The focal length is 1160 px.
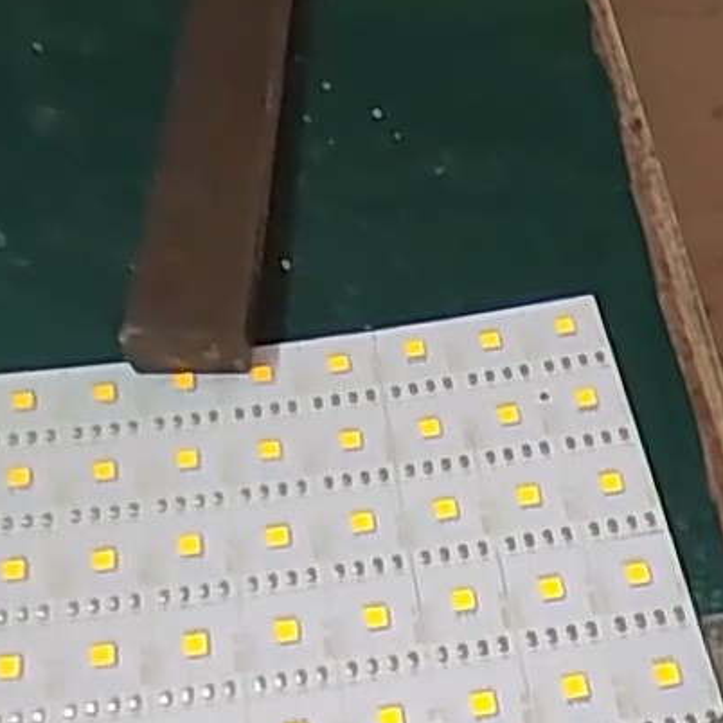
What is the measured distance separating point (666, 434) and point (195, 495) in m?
0.113

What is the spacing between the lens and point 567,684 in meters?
0.234

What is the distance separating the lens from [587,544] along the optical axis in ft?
0.837

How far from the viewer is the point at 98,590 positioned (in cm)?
25.7

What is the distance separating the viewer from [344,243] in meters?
0.320

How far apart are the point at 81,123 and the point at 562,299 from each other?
0.516ft

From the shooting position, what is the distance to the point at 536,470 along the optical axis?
268 millimetres

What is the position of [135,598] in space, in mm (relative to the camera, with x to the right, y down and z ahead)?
(-49, 52, 256)

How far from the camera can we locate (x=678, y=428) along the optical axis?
0.909ft

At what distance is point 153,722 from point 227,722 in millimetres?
15

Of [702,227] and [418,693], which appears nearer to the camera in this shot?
[418,693]

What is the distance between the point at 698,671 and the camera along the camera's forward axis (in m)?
0.233

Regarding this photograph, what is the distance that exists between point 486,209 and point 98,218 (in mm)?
109

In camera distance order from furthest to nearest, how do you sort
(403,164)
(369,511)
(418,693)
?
(403,164) > (369,511) > (418,693)

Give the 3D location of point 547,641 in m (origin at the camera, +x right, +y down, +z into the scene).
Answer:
(0.040, 0.060, 0.242)

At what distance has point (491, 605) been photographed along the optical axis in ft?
0.812

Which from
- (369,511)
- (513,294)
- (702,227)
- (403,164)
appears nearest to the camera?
(369,511)

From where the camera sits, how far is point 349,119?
13.84 inches

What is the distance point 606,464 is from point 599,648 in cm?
4.6

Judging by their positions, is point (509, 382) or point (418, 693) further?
point (509, 382)

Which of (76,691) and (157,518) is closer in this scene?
(76,691)

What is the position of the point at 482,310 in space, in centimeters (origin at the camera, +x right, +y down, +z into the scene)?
(3.2, -1.3, 30.1)
